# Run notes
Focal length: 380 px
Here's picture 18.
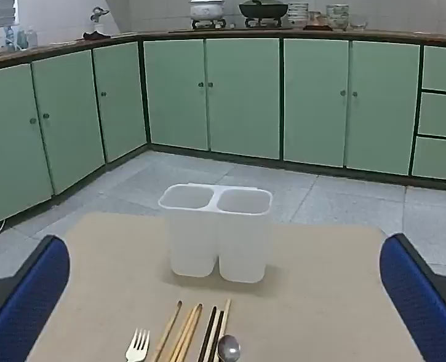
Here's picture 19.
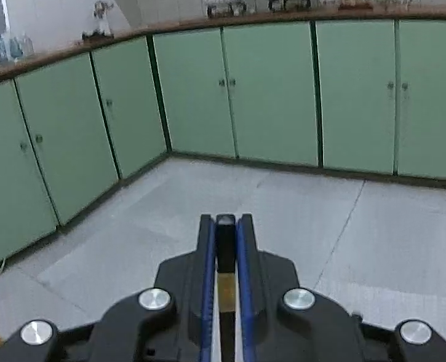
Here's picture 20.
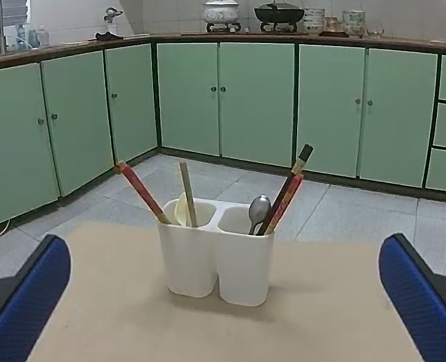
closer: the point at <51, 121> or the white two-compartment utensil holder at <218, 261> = white two-compartment utensil holder at <218, 261>
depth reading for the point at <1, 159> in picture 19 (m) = 1.34
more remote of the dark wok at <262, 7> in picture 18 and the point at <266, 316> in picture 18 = dark wok at <262, 7> in picture 18
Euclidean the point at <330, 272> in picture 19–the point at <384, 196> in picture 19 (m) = 0.55
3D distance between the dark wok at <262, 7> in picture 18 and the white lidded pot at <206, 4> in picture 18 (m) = 0.38
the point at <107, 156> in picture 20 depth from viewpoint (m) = 2.10
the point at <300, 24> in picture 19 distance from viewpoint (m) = 1.52
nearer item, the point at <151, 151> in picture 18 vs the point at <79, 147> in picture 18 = point at <79, 147> in picture 18
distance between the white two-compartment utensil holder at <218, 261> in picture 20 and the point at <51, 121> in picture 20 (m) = 1.50
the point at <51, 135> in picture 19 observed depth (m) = 1.53
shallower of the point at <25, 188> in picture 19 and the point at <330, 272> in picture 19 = point at <330, 272> in picture 19
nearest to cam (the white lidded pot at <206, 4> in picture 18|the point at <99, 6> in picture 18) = white lidded pot at <206, 4> in picture 18
